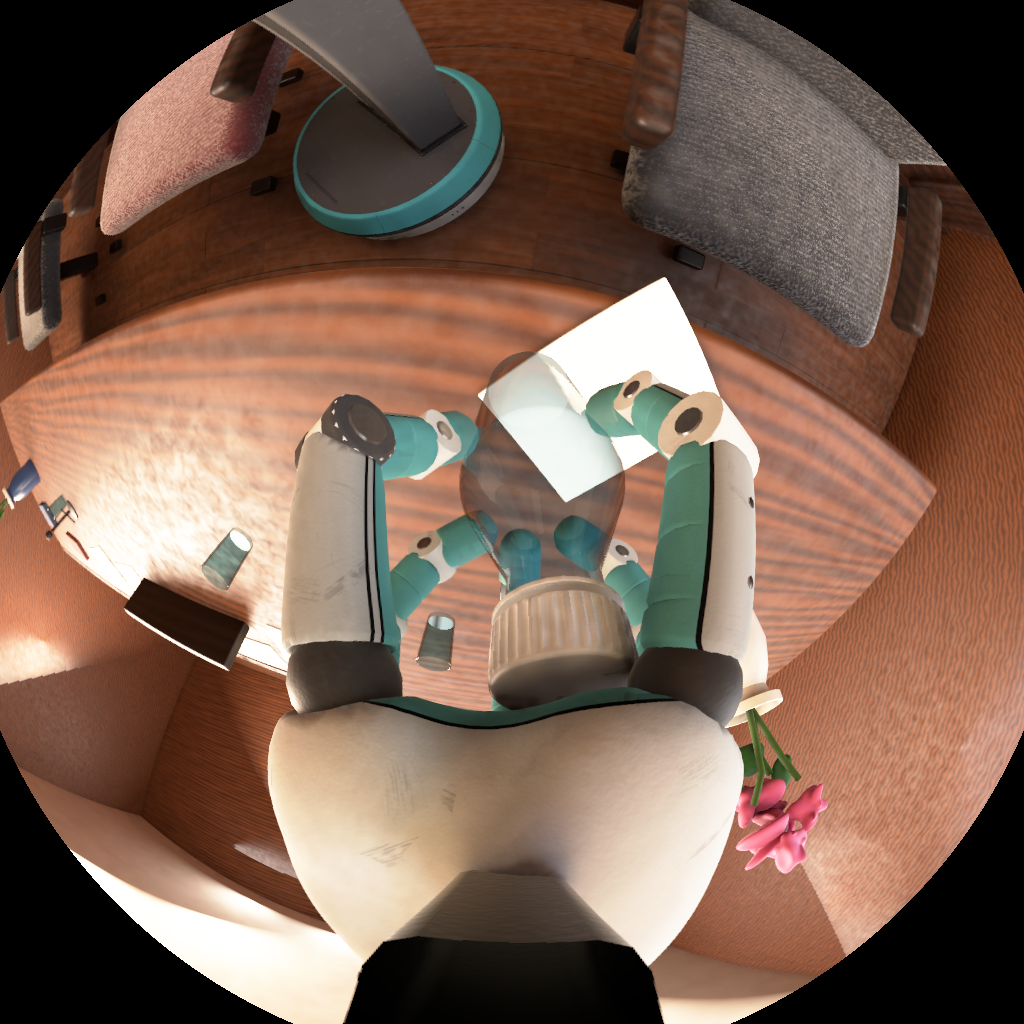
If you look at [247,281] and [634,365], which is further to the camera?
[247,281]

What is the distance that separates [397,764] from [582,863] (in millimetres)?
23

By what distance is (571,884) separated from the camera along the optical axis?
0.058 ft

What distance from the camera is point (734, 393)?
33.0cm

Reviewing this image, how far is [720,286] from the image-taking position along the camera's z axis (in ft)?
2.686

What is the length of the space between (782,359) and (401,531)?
1.481 meters

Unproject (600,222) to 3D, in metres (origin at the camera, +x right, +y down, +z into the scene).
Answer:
(0.274, -0.897, 0.741)

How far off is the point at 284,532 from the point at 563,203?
1146 mm

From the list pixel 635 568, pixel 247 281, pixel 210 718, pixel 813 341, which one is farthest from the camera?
pixel 210 718

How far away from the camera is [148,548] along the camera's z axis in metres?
0.577

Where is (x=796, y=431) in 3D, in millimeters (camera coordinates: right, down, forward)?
(407, -115, 349)

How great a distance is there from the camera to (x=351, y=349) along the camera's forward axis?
31.5 centimetres

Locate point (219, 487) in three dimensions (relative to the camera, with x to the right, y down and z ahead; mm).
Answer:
(-520, -44, 436)

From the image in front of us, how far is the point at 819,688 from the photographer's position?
123.7 cm

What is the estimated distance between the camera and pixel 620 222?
73.4cm

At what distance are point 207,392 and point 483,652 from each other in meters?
0.731

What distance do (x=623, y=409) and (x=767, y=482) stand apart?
0.477 metres

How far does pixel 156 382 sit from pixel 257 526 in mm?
335

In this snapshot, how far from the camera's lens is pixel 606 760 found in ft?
0.085

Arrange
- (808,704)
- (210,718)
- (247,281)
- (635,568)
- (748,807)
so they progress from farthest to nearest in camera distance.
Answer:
(210,718)
(808,704)
(247,281)
(748,807)
(635,568)

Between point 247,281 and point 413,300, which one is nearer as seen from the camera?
point 413,300

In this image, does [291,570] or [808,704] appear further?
[808,704]

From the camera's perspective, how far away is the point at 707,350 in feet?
0.992
